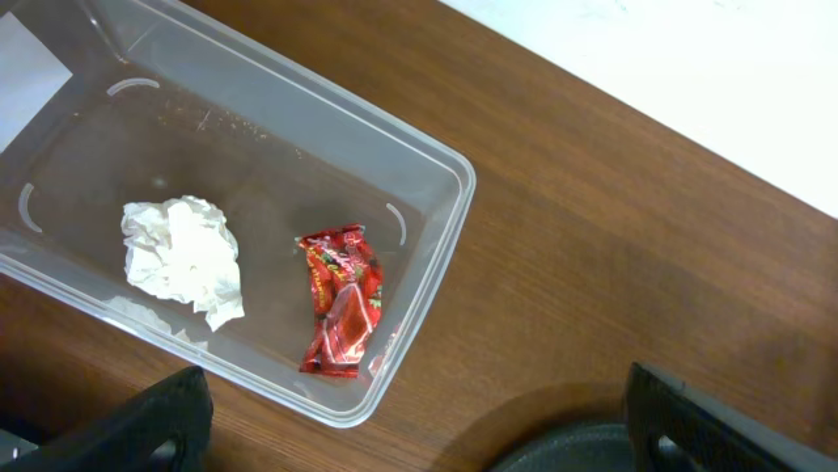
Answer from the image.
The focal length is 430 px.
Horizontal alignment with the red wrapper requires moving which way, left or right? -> left
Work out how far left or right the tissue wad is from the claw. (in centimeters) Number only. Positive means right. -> -16.7
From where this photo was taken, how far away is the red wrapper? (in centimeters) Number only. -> 32.1
